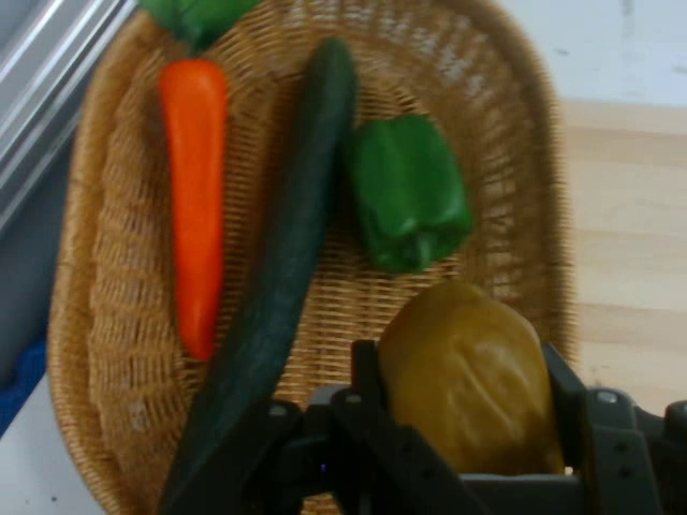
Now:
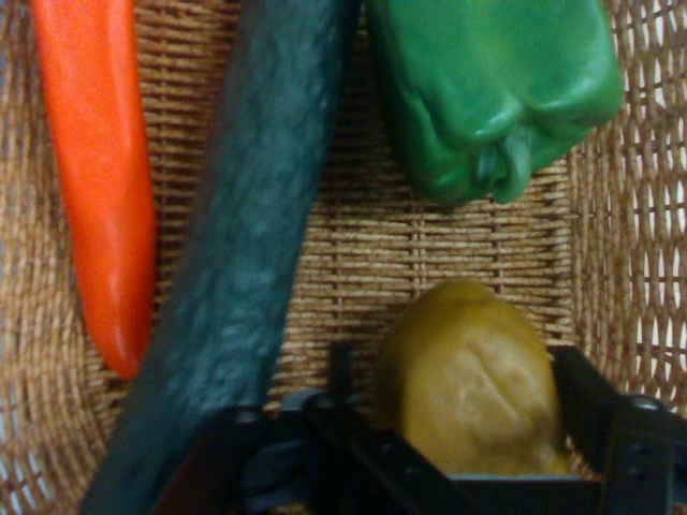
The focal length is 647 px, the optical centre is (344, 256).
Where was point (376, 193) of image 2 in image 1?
[348, 265]
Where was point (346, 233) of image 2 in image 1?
[330, 287]
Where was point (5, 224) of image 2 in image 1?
[137, 269]
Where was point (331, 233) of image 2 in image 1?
[321, 286]
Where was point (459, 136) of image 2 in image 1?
[386, 235]
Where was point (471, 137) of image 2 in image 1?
[391, 236]
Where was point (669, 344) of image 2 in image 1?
hidden
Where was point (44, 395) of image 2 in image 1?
[148, 368]
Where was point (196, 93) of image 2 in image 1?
[249, 203]
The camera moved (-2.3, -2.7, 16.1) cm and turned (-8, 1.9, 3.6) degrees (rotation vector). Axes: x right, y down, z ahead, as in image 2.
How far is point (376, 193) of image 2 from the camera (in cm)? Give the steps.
In image 1: (348, 265)
Lens distortion: small
Corrected for the turn = (348, 265) rotated by (8, -1.9, -3.6) degrees = (324, 175)
Shift in x = 324 - 376 = -52 px
Pixels from centre = 324 - 344 = -20 px
Depth = (focal length * move right - pixels from centre * move ahead) / shift = (647 * (-2.3) - (-20) * 16.1) / (-52) = (-1488.1 - (-322)) / (-52) = -1166.1 / (-52) = 22.4 cm
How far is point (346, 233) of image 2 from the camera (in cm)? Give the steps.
In image 1: (330, 287)
Lens distortion: small
Corrected for the turn = (330, 287) rotated by (8, -1.9, -3.6) degrees = (308, 198)
Shift in x = 308 - 346 = -38 px
Pixels from centre = 308 - 344 = -36 px
Depth = (focal length * move right - pixels from centre * move ahead) / shift = (647 * (-2.3) - (-36) * 16.1) / (-38) = (-1488.1 - (-579.6)) / (-38) = -908.5 / (-38) = 23.9 cm
